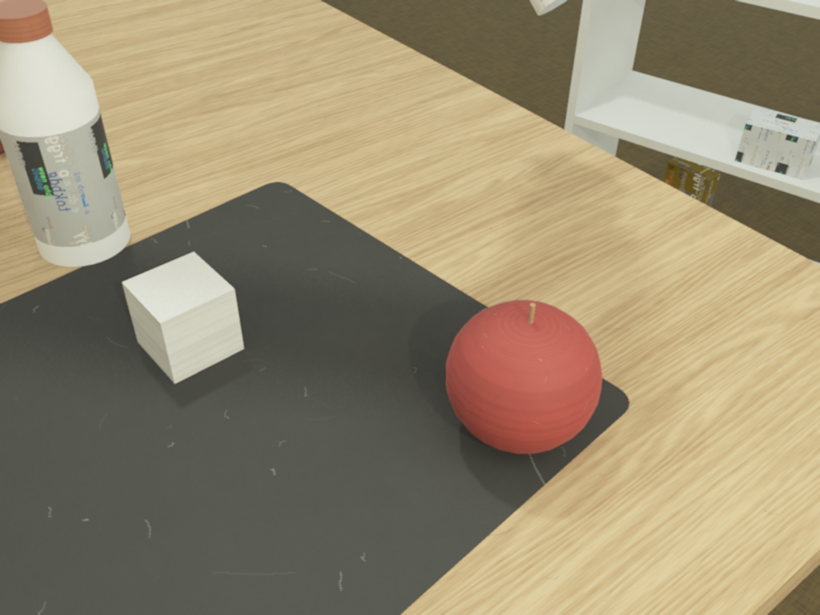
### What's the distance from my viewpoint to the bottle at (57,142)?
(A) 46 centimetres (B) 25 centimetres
A

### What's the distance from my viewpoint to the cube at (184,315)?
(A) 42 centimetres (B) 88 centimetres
A

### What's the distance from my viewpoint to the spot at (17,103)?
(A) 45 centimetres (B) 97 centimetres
A

